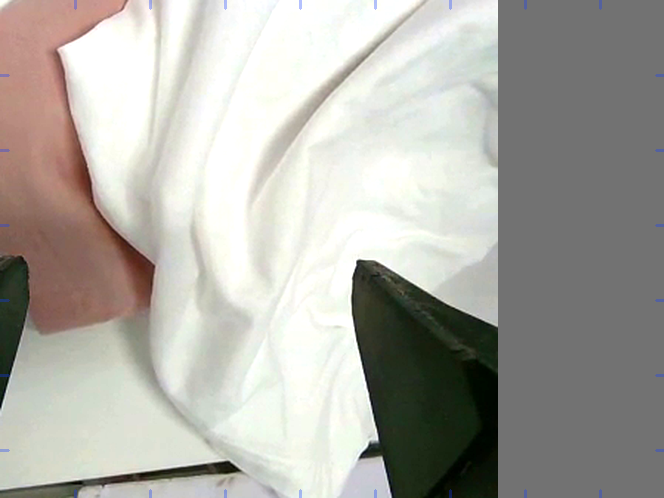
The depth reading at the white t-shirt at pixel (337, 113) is twenty-five centimetres.
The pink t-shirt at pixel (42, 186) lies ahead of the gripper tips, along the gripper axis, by eight centimetres.
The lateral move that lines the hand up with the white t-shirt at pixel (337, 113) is six centimetres to the right.
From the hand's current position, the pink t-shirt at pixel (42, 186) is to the left.
